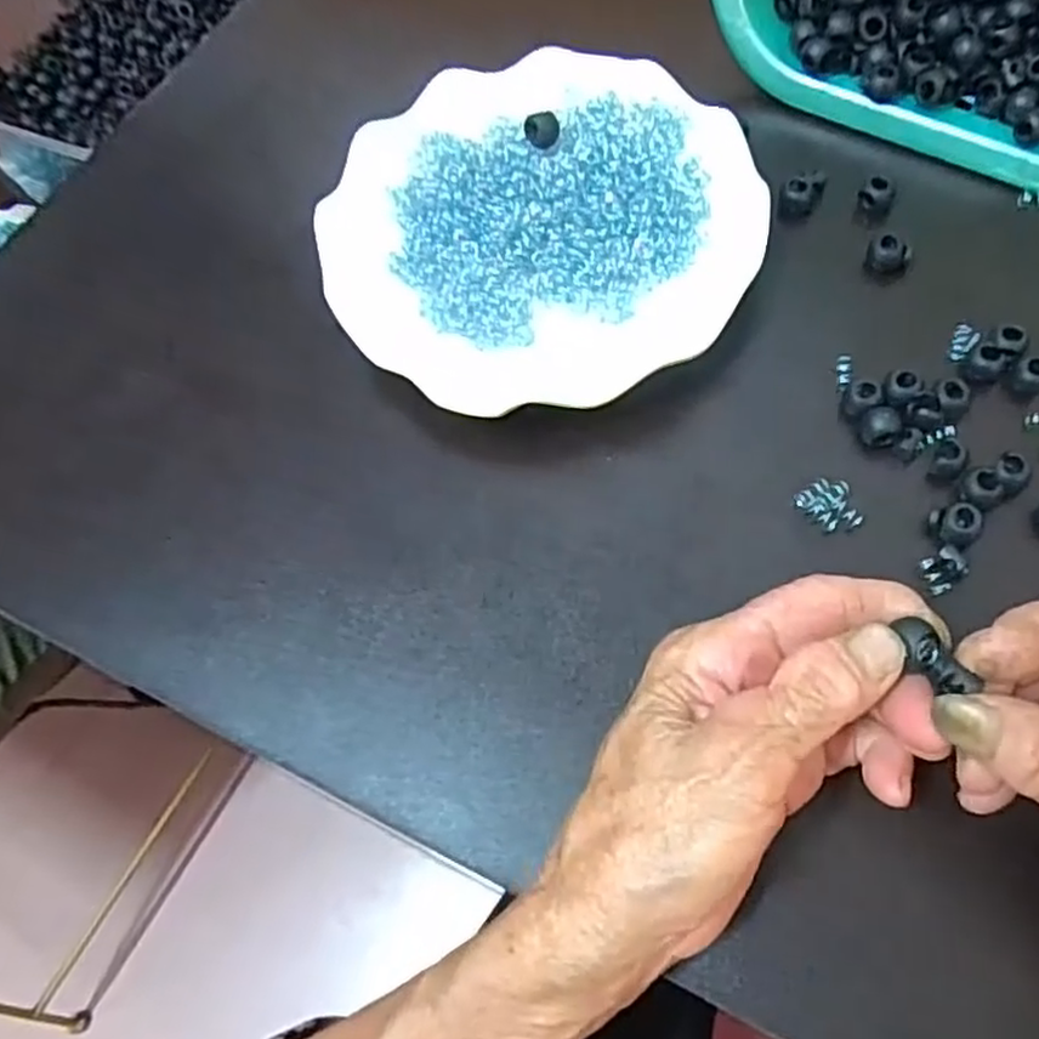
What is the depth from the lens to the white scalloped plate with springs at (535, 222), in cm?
35.0
